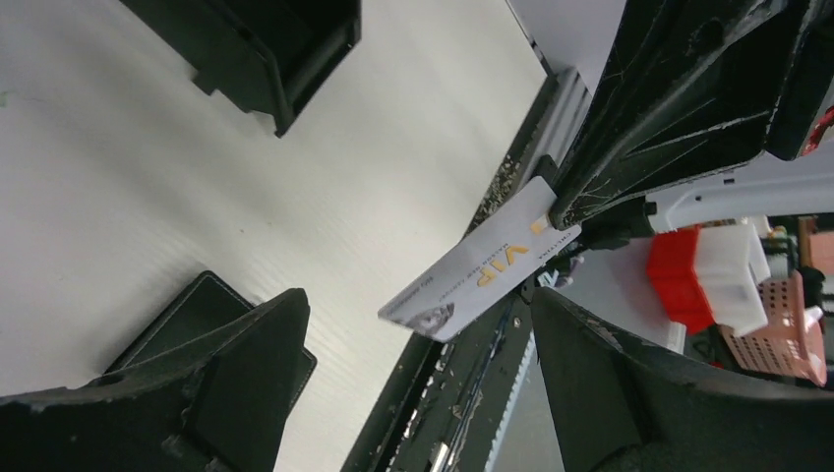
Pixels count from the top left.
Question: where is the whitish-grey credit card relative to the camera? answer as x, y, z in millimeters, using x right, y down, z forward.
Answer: (36, 3, 174)

